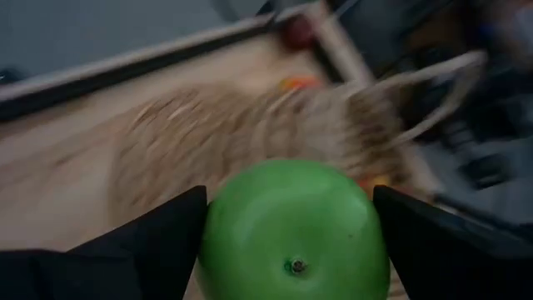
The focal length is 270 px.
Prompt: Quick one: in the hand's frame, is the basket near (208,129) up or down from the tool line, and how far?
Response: 5.9 cm down.

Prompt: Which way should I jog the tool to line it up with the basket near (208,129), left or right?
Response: Left.

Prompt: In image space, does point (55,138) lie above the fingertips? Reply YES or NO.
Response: YES.

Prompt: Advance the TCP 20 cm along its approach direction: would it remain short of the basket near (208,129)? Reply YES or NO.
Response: YES.

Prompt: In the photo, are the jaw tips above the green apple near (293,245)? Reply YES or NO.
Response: YES.

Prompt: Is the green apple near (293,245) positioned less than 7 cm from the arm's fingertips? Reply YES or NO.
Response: YES.

